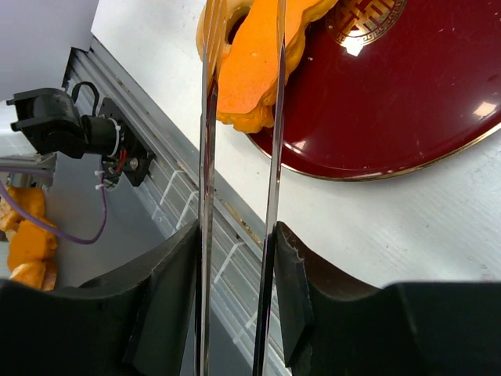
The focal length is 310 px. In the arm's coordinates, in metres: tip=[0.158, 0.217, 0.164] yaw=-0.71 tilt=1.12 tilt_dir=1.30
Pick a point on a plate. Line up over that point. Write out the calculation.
Plate: at (394, 88)
Going straight down, the gripper lands at: (359, 221)
Error right in the picture ≈ 0.033 m
Error up in the picture ≈ 0.107 m
Picture right, in the arm's axes = (cos(yaw), sin(yaw)) = (cos(-0.71), sin(-0.71)) = (0.758, -0.652)
Picture up, in the arm's axes = (-sin(yaw), cos(yaw)) = (0.652, 0.758)
Move = error right × picture right + error up × picture up = 0.033 × (0.758, -0.652) + 0.107 × (0.652, 0.758) = (0.095, 0.060) m
Goal = tip + move = (0.158, 0.217) + (0.095, 0.060) = (0.253, 0.277) m
Length of the move = √(0.095² + 0.060²) = 0.112 m
Lined up already (within 0.02 m)? 0.112 ≥ 0.02, so no
